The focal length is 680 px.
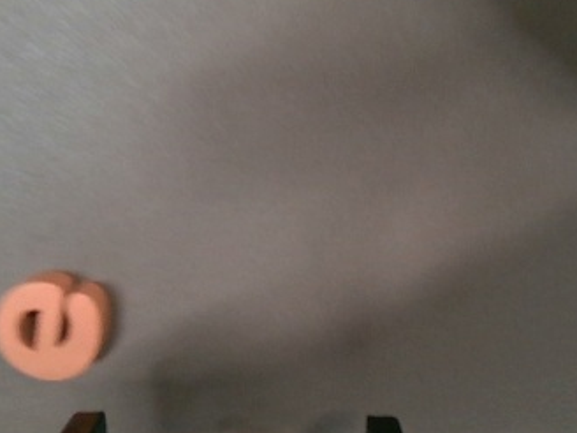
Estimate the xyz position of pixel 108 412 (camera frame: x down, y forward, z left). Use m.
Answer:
(0.050, 0.176, 0.046)

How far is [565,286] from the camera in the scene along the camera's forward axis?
0.536ft

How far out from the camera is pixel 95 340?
0.539ft

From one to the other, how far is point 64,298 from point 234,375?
0.046 meters

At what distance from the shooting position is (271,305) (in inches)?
6.58

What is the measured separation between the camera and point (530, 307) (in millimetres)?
165

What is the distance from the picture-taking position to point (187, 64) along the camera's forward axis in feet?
0.504

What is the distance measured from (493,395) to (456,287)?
0.030 m

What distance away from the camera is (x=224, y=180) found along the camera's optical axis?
0.160 m

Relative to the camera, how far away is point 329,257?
16.4 cm

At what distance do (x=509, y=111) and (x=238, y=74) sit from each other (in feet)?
0.203

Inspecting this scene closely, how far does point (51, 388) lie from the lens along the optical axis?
17.5 cm

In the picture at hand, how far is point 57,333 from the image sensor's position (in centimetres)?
16.5

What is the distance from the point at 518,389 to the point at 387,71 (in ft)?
0.280

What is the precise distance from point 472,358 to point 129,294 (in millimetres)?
86

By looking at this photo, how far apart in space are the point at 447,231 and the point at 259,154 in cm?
4.8

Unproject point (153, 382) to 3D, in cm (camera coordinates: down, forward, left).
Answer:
(4.2, 17.3, 3.4)

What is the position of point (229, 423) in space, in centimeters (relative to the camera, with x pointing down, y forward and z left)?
(5.3, 17.5, 1.5)
